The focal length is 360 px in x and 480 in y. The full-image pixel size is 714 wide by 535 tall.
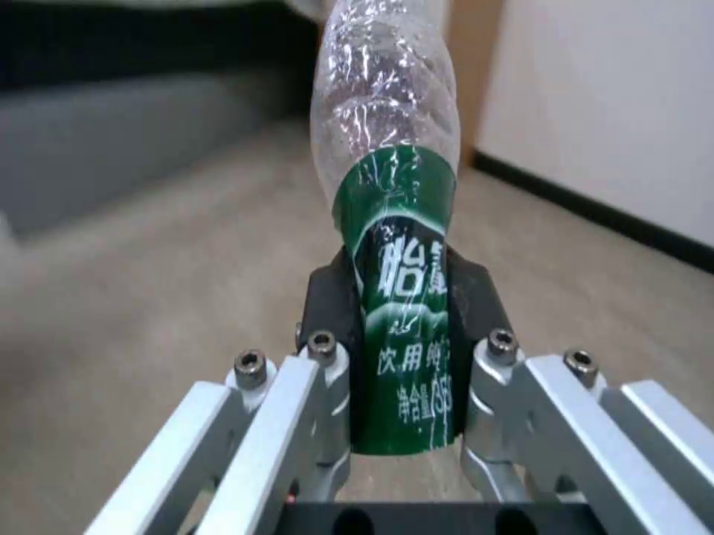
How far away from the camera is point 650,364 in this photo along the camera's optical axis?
2.106 feet

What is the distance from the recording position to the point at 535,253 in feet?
2.82

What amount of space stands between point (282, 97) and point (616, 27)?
93.0 centimetres

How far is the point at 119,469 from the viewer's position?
0.41m

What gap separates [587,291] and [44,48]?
1104 millimetres

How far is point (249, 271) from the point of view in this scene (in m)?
0.68

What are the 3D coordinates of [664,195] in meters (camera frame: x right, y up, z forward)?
(0.757, 0.135, 0.891)

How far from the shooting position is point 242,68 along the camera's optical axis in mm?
987

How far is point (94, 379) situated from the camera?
1.589 ft

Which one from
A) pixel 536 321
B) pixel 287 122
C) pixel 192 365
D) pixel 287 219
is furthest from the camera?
pixel 287 122

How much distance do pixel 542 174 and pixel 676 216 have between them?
1.034 feet

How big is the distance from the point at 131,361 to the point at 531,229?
89.9 cm

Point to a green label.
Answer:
[398,299]

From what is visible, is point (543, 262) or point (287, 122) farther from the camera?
point (287, 122)

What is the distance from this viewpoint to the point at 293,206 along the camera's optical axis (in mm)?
869

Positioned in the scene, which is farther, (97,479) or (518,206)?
(518,206)

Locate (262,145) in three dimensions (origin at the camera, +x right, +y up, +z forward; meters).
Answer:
(-0.289, 0.280, 1.095)

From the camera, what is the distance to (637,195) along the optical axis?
0.92 m
